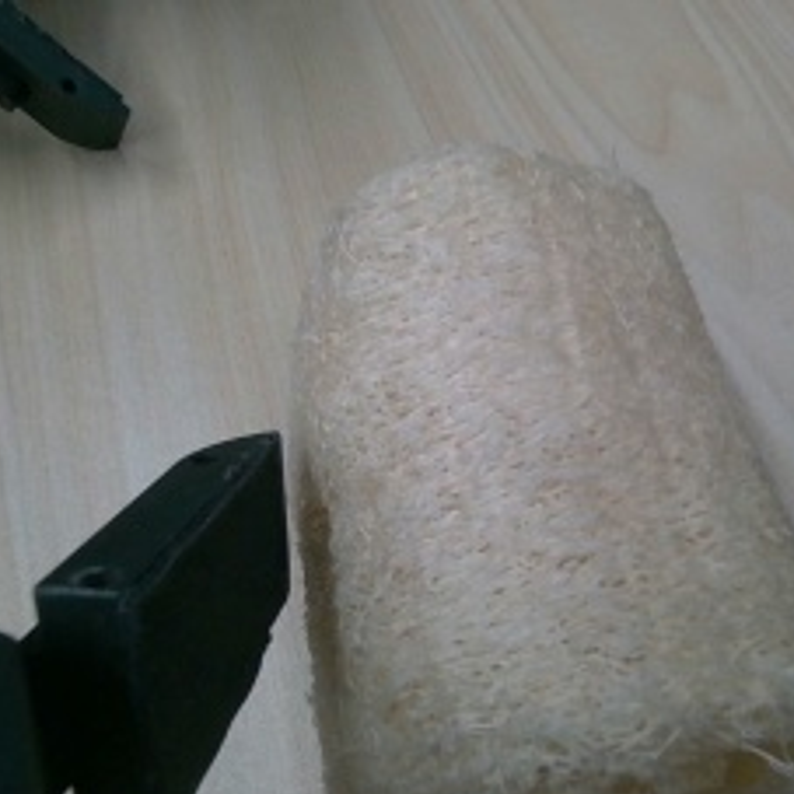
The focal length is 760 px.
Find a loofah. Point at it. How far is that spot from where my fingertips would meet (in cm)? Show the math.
Where the fingertips would meet: pixel (562, 463), depth: about 11.2 cm
Loofah: pixel (589, 680), depth: about 6.9 cm
Forward = object depth - fingertip depth = 6.9 - 11.2 = -4.3 cm
Right of the fingertips: about -0.1 cm
Down from the fingertips: about 1.7 cm
Total distance = sqrt(forward^2 + right^2 + down^2) = sqrt((-4.3)^2 + (-0.1)^2 + 1.7^2) = 4.6 cm
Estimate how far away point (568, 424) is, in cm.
8.2
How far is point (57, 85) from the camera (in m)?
0.162
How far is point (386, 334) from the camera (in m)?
0.090
